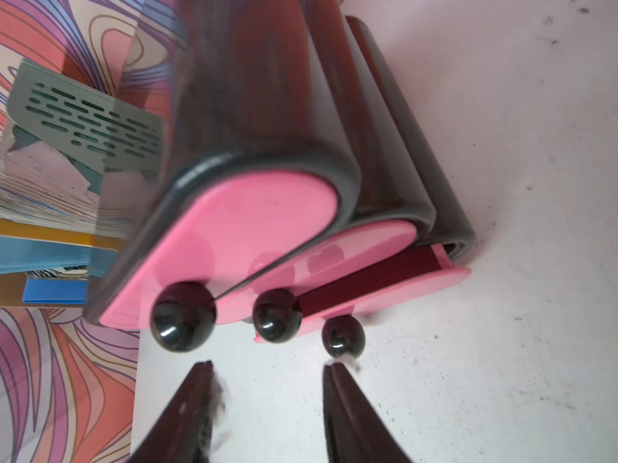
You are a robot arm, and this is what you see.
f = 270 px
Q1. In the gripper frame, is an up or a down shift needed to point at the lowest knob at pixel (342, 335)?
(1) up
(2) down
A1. 2

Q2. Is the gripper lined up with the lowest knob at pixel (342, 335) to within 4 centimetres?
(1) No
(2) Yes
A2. 1

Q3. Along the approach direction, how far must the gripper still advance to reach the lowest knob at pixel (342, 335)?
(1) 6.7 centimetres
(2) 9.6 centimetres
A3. 1

